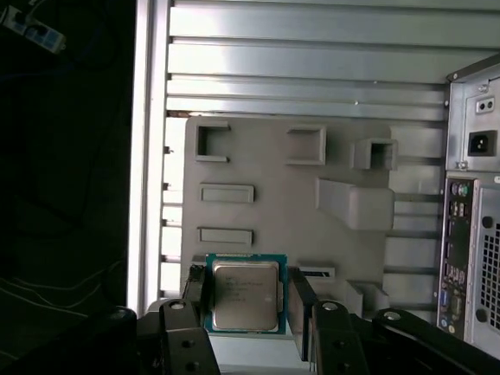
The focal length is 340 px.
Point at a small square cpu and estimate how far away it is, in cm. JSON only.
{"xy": [247, 297], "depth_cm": 15.5}
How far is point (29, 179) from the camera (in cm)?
123.7
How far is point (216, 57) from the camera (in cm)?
37.0
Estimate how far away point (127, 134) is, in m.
1.225
